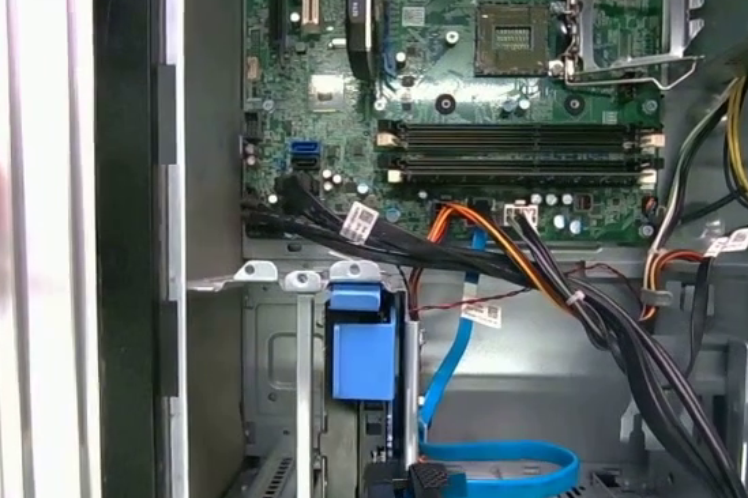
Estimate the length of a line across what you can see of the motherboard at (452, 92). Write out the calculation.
Real size ≈ 24.5 cm
Edges: (245, 90), (662, 96)
Apparent size = √((662 − 245)² + (96 − 90)²) = 417 px
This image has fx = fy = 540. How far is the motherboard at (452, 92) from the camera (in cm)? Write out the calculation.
Distance from the camera = focal length × real size / apparent size = 540 × 24.5 / 417 = 31.7 cm
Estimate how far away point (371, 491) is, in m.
0.140
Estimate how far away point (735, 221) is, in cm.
32.2
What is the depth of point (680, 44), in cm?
28.9
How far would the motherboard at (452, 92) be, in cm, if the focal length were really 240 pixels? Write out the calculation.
Distance from the camera = focal length × real size / apparent size = 240 × 24.5 / 417 = 14.1 cm
